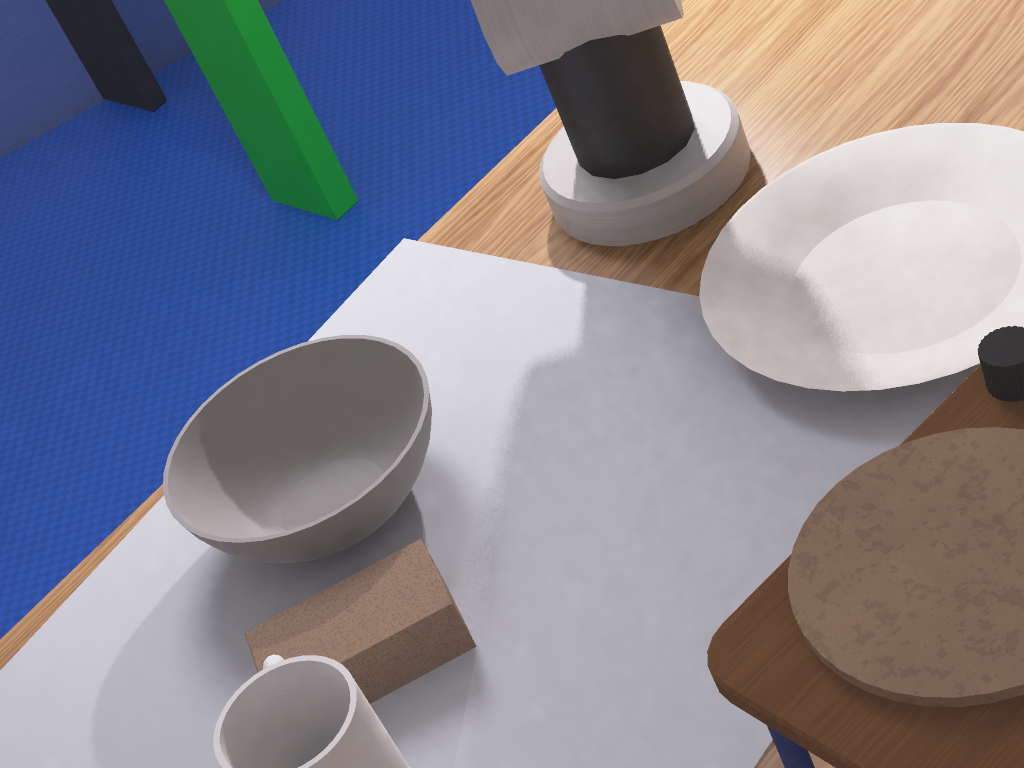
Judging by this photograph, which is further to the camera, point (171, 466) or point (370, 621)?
point (171, 466)

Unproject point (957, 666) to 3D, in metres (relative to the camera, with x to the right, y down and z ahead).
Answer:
(0.115, 0.073, 0.484)

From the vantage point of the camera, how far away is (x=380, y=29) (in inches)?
129.64

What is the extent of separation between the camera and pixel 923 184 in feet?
3.568

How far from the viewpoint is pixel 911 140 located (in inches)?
43.37

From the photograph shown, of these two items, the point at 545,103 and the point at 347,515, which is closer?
the point at 347,515

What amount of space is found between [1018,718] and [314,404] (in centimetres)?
68.5

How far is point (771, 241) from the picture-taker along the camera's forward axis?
1091 mm

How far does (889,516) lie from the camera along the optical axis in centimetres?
53.0

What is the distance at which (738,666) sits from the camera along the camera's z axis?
1.688ft

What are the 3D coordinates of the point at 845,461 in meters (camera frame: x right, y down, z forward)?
(0.170, 0.040, 0.957)

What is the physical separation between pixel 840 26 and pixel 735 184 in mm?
176

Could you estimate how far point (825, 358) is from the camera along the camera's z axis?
1.007 m

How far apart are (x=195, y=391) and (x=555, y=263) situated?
5.191ft

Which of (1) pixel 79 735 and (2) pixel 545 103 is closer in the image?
(1) pixel 79 735

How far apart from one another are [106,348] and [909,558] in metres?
2.440

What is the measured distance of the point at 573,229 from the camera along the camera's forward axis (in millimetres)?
1171
